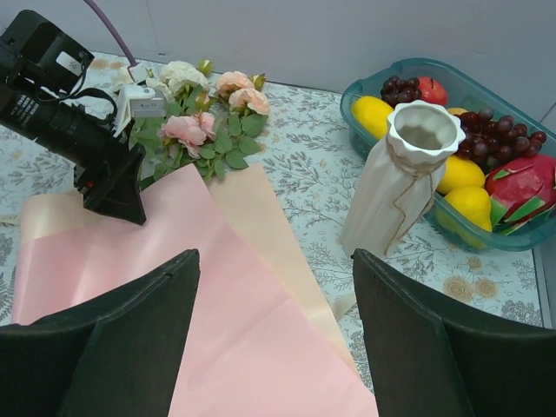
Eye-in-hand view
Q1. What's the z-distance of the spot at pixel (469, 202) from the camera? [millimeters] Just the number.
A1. 468

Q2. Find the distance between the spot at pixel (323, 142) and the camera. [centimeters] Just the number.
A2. 62.4

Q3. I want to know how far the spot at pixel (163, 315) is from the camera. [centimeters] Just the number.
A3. 10.4

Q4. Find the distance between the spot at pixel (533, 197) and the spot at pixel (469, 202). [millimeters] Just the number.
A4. 93

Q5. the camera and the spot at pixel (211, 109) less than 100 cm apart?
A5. yes

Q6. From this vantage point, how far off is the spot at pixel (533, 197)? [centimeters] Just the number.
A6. 47.0

